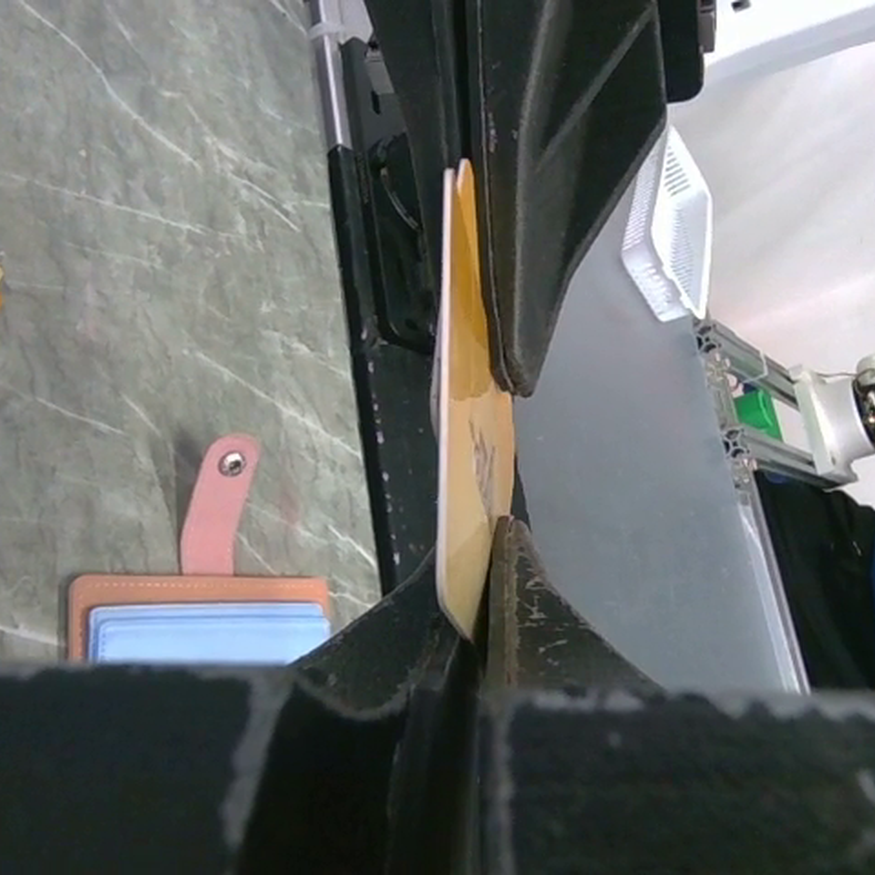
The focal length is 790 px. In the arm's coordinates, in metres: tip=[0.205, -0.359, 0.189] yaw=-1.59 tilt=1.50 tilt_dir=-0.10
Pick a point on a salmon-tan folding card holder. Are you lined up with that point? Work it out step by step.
Salmon-tan folding card holder: at (186, 597)
Where the gripper would land if it went straight down: (64, 690)
Gap right in the picture ~ 0.027 m
Gap up in the picture ~ 0.039 m
Picture right, in the arm's axes = (cos(yaw), sin(yaw)) = (cos(-1.59), sin(-1.59)) = (-0.019, -1.000)
Picture up, in the arm's axes = (-sin(yaw), cos(yaw)) = (1.000, -0.019)
Move = gap right * picture right + gap up * picture up = 0.027 * (-0.019, -1.000) + 0.039 * (1.000, -0.019) = (0.038, -0.028) m
Target = tip + move = (0.205, -0.359) + (0.038, -0.028) = (0.243, -0.387) m
Distance to move = sqrt(0.038**2 + (-0.028)**2) = 0.047 m
Lined up (within 0.02 m)? 0.047 >= 0.02, so no
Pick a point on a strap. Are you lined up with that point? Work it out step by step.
Strap: at (206, 545)
Where the gripper would land if it went straight down: (64, 690)
Gap right in the picture ~ 0.031 m
Gap up in the picture ~ 0.061 m
Picture right, in the arm's axes = (cos(yaw), sin(yaw)) = (cos(-1.59), sin(-1.59)) = (-0.019, -1.000)
Picture up, in the arm's axes = (-sin(yaw), cos(yaw)) = (1.000, -0.019)
Move = gap right * picture right + gap up * picture up = 0.031 * (-0.019, -1.000) + 0.061 * (1.000, -0.019) = (0.060, -0.032) m
Target = tip + move = (0.205, -0.359) + (0.060, -0.032) = (0.265, -0.391) m
Distance to move = sqrt(0.060**2 + (-0.032)**2) = 0.068 m
Lined up (within 0.02 m)? 0.068 >= 0.02, so no
